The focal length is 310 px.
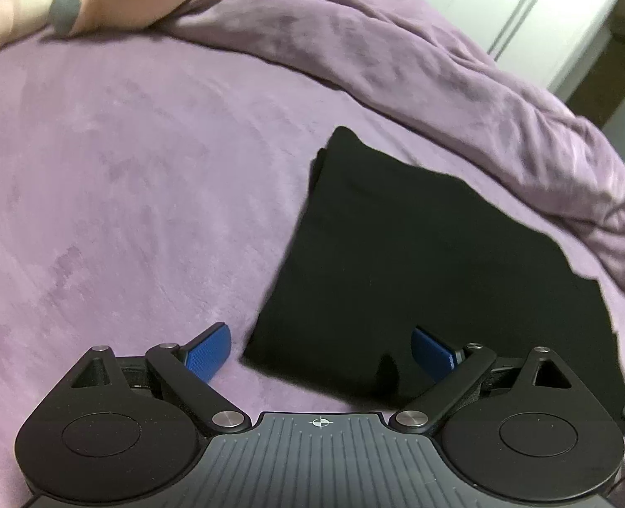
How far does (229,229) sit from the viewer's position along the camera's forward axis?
19.7 cm

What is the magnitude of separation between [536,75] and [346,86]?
1.95 m

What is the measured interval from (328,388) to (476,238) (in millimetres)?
212

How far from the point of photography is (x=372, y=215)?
0.788 feet

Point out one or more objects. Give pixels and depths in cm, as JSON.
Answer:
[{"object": "bunched purple duvet", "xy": [442, 82], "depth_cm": 38.9}, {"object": "purple bed cover", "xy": [131, 186], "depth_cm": 18.7}, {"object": "black garment", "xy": [422, 270], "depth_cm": 22.1}]

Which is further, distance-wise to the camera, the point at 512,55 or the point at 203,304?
the point at 512,55

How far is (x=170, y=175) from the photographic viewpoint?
20.6 centimetres

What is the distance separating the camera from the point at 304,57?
0.39 metres

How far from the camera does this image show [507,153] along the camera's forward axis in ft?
1.30

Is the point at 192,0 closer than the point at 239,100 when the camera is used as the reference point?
No

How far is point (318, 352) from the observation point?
156mm

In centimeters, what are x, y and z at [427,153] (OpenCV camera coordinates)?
(15.3, -13.4, 37.8)

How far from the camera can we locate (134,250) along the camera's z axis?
6.30 inches

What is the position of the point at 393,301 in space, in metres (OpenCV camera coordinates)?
(0.052, 0.030, 0.194)

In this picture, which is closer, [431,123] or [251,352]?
[251,352]

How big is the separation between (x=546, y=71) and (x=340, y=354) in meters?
2.27

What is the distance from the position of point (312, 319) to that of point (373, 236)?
0.09m

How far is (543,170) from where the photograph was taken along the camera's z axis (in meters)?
0.39
